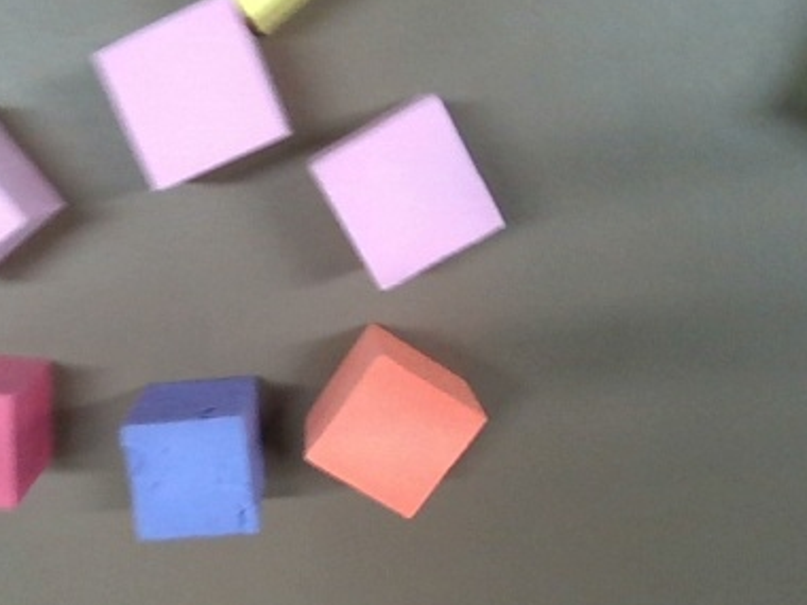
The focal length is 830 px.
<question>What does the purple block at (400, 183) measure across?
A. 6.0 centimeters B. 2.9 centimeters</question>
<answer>A</answer>
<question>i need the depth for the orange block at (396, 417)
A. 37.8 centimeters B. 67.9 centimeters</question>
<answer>A</answer>
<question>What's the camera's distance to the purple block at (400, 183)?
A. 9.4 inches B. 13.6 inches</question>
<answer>B</answer>
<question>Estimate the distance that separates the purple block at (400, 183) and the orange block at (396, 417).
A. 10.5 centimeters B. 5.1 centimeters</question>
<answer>A</answer>
